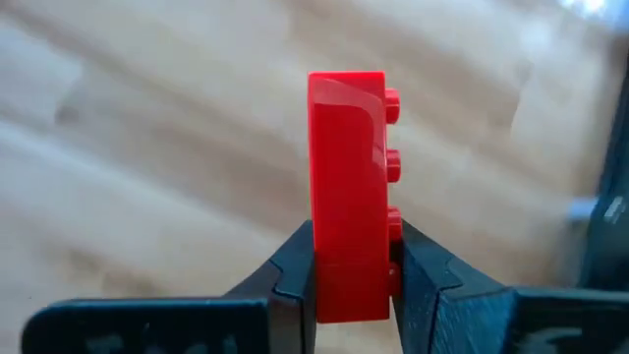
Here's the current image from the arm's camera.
Can you tell how far the spot at (91, 118) is from the camera? Answer: 0.166 m.
Can you tell how far the spot at (94, 83) is from the camera? Answer: 0.168 m.
Can you tell how far the spot at (37, 292) is from the camera? Answer: 0.153 m.
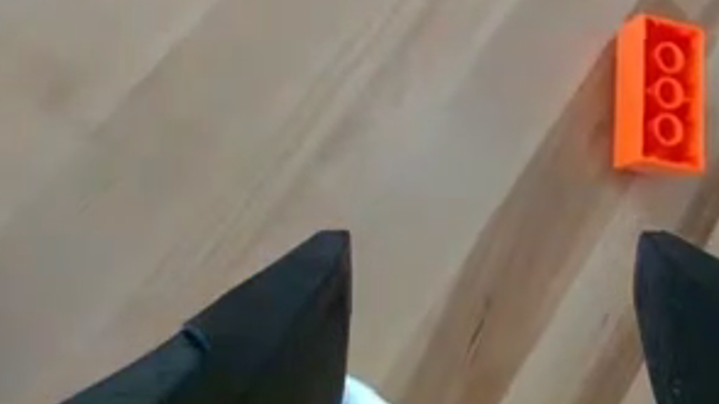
Can you tell how far the spot at (465, 45) is from the camera? Answer: 0.322 m.
Can you tell how far the spot at (505, 28) is from the camera? Answer: 0.328 m.
Can you tell how far the spot at (45, 111) is from the camera? Answer: 0.278 m.
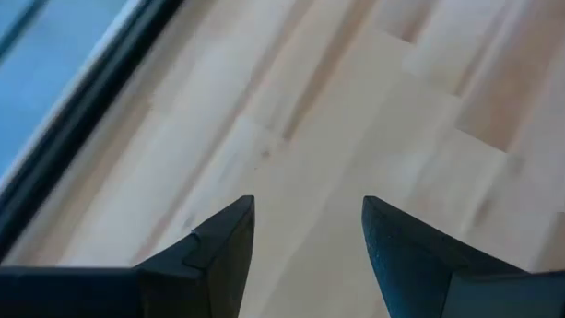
Can you tell how far the spot at (15, 256) is from the camera? Answer: 0.230 m.
Can you tell how far the spot at (468, 17) is from the camera? Answer: 0.224 m.
Can you tell how far the spot at (89, 206) is from the camera? Answer: 0.230 m.
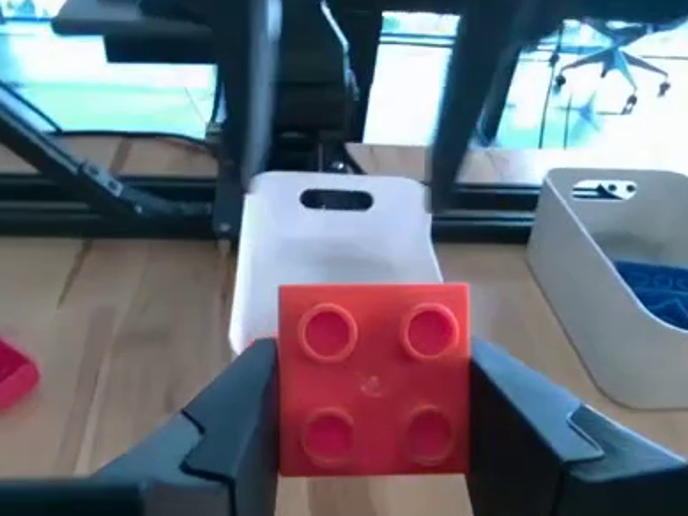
Can you tell how far the spot at (283, 121) is from the camera? Answer: 0.425 m.
Can you tell how far the spot at (140, 105) is from the camera? Answer: 2.565 m.
Can you tell how far the spot at (480, 214) is from the camera? Answer: 0.552 m.
